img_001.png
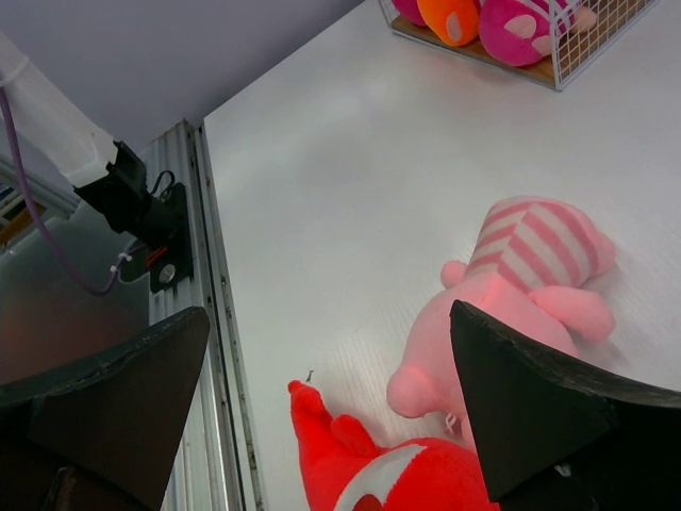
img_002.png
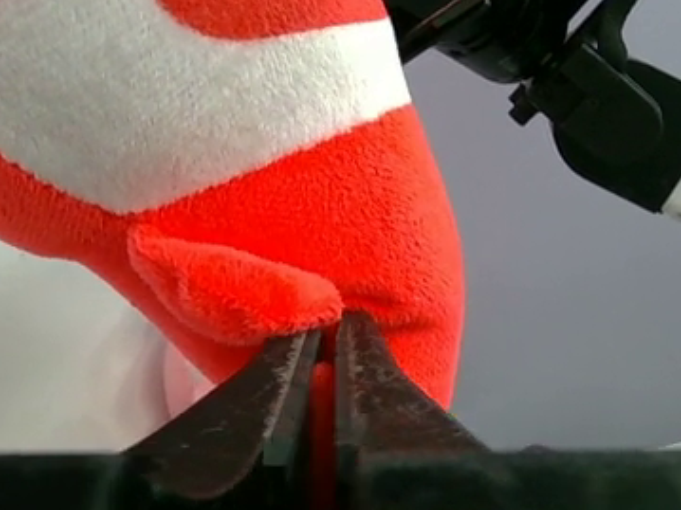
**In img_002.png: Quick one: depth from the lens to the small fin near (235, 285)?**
Approx. 129 millimeters.

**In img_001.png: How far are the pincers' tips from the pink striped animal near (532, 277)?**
Approx. 193 millimeters.

